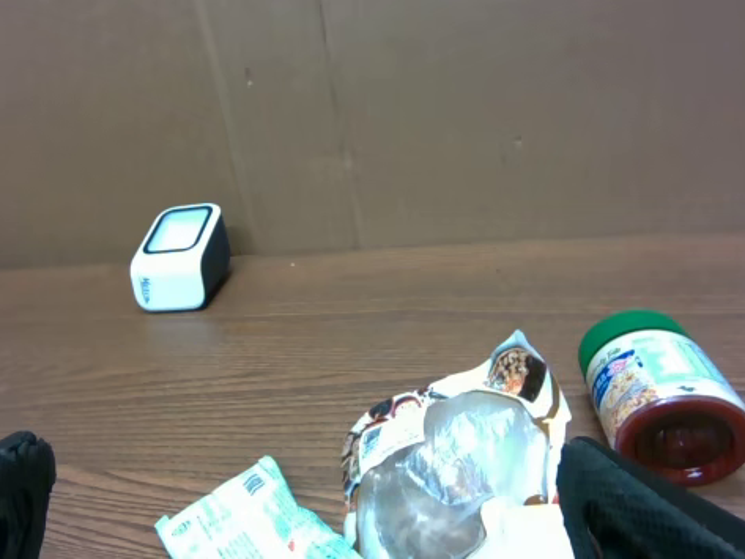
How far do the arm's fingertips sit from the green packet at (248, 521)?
21.5 centimeters.
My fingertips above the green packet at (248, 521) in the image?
Yes.
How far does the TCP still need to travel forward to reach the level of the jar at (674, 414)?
13.1 centimeters.
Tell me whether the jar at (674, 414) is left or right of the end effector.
Right.
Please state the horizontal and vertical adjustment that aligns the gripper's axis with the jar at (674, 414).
Right by 17.9 centimeters; down by 9.9 centimeters.
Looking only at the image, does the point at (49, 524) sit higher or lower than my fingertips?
Lower.
